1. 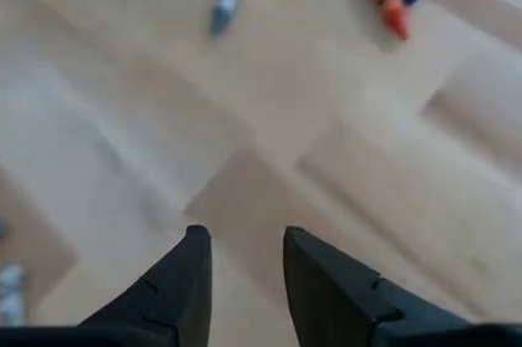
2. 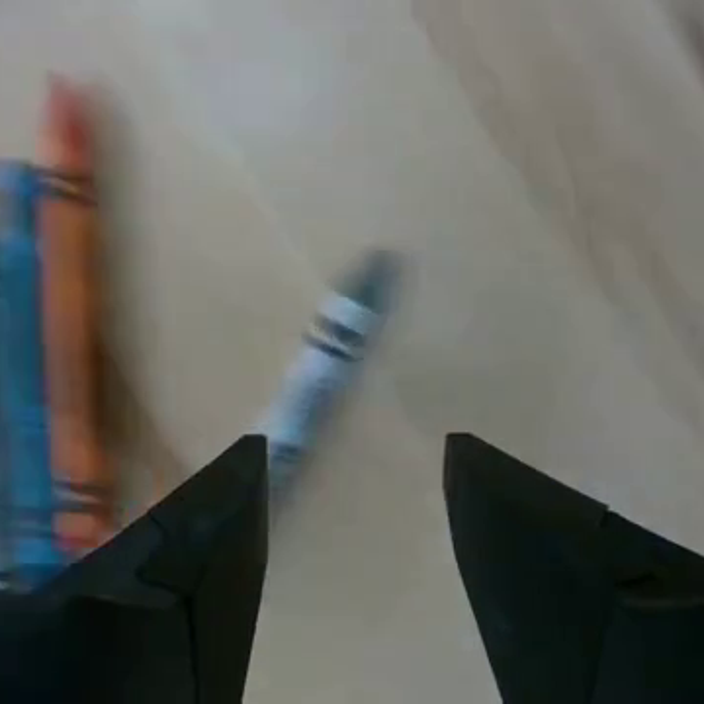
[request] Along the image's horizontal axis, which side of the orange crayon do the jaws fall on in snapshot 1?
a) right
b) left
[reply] b
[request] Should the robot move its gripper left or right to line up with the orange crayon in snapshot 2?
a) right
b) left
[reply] b
